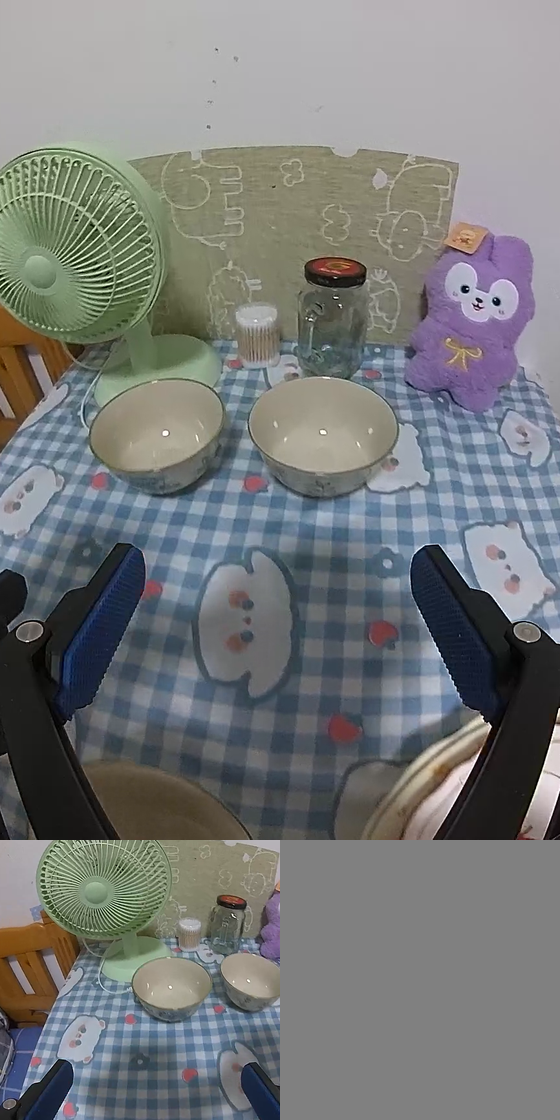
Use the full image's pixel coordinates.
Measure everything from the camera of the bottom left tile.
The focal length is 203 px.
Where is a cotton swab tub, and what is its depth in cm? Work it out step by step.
Position in the image: (189, 934)
Edges: (176, 935), (200, 935)
Size in the image = 200 − 176 = 24 px
Real size ≈ 5.8 cm
Depth = focal length × real size ÷ size in the image = 203 × 5.8 ÷ 24 = 49.1 cm
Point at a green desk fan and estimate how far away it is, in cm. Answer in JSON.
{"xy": [105, 889], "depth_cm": 24.2}
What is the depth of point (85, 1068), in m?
0.289
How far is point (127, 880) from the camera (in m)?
0.237
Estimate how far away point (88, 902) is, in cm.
25.6
